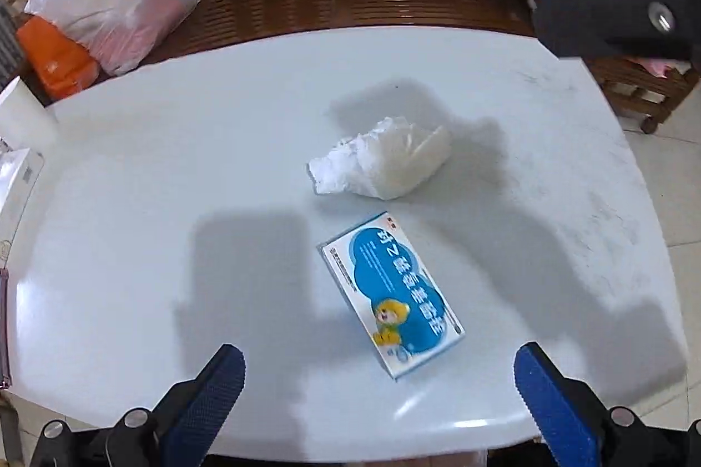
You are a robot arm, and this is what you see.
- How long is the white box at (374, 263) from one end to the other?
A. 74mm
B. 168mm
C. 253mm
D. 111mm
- D
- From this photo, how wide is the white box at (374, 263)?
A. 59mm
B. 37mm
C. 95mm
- A
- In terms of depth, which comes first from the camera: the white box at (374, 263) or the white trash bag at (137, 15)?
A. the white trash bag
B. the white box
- B
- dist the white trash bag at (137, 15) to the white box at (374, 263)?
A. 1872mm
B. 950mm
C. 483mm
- B
